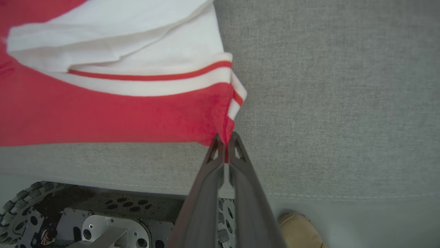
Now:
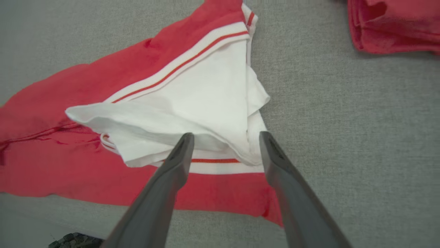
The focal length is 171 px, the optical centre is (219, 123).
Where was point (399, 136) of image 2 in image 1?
[346, 61]
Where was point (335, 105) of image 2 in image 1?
[284, 23]
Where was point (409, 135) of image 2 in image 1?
[357, 60]
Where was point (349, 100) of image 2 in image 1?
[301, 17]
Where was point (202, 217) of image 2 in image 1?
[143, 153]
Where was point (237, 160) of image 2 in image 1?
moved
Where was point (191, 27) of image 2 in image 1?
out of view
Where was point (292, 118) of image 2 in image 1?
[234, 40]
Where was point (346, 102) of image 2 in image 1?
[296, 20]
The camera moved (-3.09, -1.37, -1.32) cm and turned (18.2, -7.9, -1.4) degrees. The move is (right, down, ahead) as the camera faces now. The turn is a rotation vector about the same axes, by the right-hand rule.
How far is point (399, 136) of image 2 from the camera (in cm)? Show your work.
In image 1: (346, 61)
Lens distortion: too large to triangulate
Depth ≈ 12.0 cm
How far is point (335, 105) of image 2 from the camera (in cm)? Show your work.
In image 1: (284, 23)
Lens distortion: small
With the camera's turn undone = (284, 23) rotated by (-18.2, 7.9, 1.4) degrees = (304, 84)
Shift in x = 304 − 335 = -31 px
Pixels from centre = 304 − 219 = 85 px
Depth = (focal length × move right − pixels from centre × move ahead) / shift = (171 × (-3.09) − 85 × (-1.32)) / (-31) = (-528.39 − (-112.2)) / (-31) = -416.19 / (-31) = 13.4 cm
